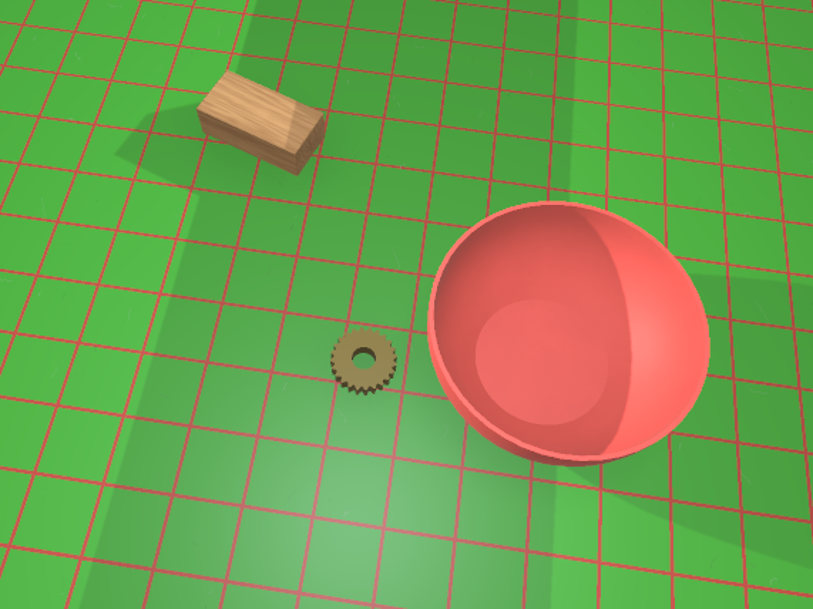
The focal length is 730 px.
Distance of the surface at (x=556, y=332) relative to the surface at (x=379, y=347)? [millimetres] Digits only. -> 131
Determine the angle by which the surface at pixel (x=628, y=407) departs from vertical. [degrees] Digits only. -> 44
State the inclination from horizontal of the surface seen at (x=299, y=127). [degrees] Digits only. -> 0
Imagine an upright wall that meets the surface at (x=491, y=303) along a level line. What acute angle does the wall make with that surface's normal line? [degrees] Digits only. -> 37
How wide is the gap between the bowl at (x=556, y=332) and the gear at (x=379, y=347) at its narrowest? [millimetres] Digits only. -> 32
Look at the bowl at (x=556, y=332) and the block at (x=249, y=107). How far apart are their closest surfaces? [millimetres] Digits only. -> 154
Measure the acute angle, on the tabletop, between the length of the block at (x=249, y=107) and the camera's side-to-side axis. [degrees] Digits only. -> 27
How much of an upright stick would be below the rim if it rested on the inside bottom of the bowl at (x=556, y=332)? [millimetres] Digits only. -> 72
